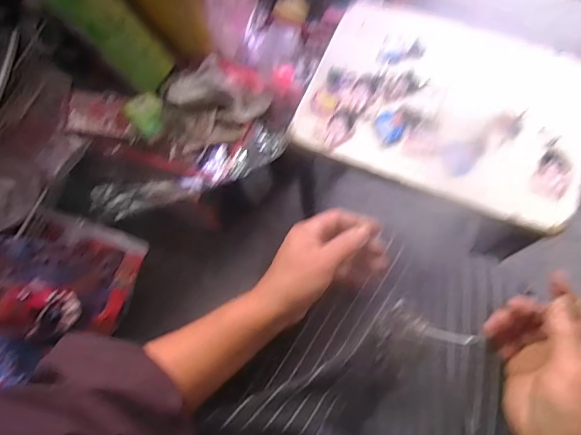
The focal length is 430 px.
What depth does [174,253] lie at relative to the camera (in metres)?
0.829

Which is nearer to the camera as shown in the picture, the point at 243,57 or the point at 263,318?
the point at 263,318

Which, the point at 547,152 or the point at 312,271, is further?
the point at 547,152

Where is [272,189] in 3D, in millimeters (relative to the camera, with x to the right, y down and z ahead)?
(-39, -59, 915)

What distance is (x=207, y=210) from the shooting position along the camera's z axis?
0.845 m

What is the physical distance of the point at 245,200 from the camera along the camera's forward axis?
88.9 cm

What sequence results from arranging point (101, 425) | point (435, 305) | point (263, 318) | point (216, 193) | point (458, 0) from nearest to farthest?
point (101, 425) < point (263, 318) < point (216, 193) < point (435, 305) < point (458, 0)

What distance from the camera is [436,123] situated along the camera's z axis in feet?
1.677

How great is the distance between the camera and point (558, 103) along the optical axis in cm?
50.6

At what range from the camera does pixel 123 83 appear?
0.657m

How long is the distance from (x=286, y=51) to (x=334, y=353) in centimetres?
52.6

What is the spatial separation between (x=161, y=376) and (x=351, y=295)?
0.190m

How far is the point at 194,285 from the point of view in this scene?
2.890ft

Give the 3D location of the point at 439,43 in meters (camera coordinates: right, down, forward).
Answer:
(0.190, -0.222, 0.546)

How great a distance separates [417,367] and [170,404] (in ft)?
0.741

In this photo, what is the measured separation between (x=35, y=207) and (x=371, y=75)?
1.709 ft

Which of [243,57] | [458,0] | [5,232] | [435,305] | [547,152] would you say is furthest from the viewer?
[458,0]

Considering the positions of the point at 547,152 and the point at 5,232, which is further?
the point at 5,232

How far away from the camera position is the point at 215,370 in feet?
1.180

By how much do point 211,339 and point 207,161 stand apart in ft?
1.101

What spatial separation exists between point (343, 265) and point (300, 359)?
9.9 cm

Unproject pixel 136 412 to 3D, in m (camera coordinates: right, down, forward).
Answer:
(-0.111, 0.140, 0.317)

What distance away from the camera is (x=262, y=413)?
0.393m
